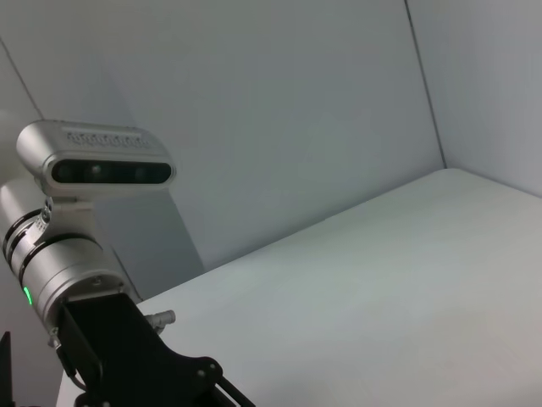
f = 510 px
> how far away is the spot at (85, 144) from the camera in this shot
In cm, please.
28.4 centimeters
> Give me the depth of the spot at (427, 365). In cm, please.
41.8 centimeters
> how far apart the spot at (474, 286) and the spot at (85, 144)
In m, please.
0.373 meters
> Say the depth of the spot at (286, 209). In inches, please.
28.8 inches
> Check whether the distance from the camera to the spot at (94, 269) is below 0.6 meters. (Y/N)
Y
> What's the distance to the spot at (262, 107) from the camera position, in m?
0.678 meters
